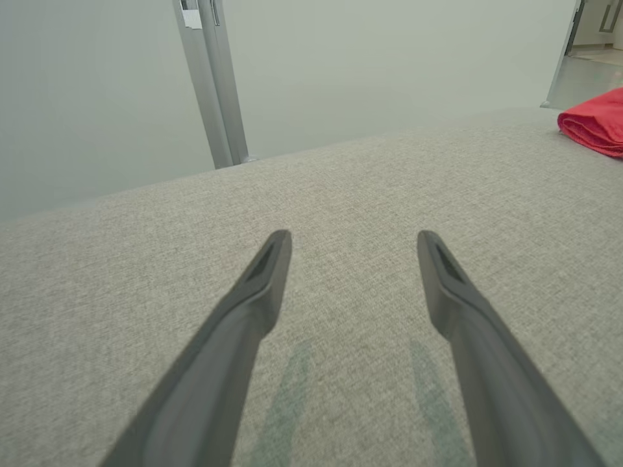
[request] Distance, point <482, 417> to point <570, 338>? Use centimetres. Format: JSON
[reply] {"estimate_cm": 10}
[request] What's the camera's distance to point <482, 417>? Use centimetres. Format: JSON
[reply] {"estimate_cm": 6}
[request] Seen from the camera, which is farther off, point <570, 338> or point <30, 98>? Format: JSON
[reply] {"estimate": "point <30, 98>"}
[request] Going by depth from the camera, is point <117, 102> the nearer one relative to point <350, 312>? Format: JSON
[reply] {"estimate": false}
